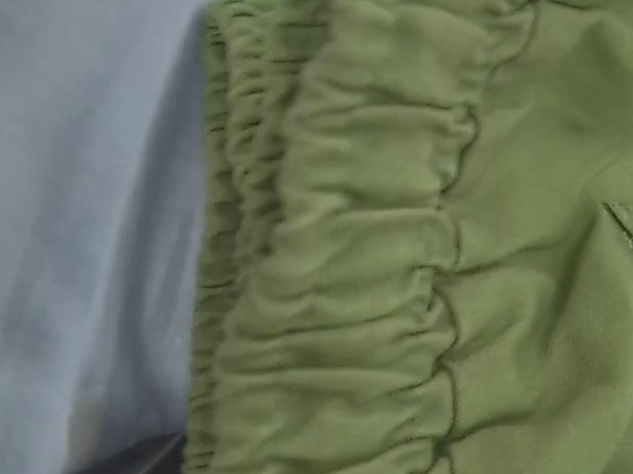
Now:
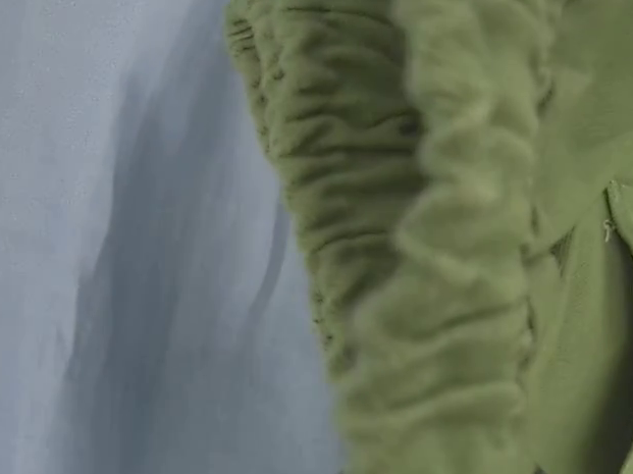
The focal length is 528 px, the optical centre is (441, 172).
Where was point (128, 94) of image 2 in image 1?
moved
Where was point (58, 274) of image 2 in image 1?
moved
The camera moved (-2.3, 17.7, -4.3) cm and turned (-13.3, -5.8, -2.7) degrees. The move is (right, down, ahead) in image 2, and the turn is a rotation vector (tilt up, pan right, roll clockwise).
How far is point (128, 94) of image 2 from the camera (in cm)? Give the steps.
Match in image 1: it moved, so can't triangulate
Estimated depth ≈ 9.0 cm
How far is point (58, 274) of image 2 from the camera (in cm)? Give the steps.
Match in image 1: it moved, so can't triangulate
Estimated depth ≈ 8.2 cm
